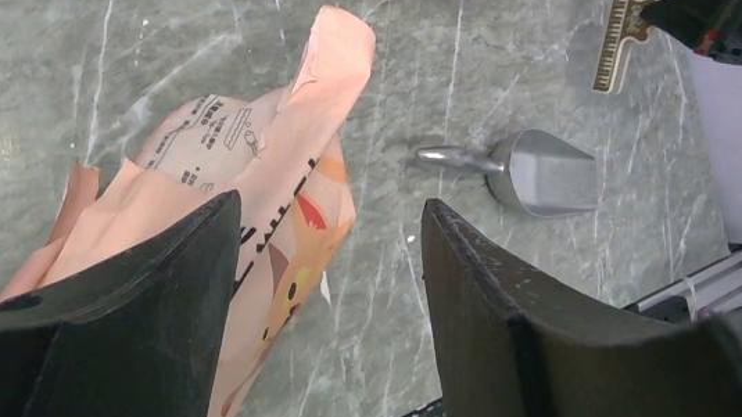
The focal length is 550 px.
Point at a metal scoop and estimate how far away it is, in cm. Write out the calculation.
Position in the image: (537, 173)
Edge pixels: (498, 198), (532, 128)
Span in the image = √((532 − 498)² + (198 − 128)²) = 78 px
Real span ≈ 7.4 cm
Distance from the camera = focal length × real span ÷ span in the image = 550 × 7.4 ÷ 78 = 52.2 cm
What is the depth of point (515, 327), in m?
0.066
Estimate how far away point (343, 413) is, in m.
0.400
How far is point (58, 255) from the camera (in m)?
0.248
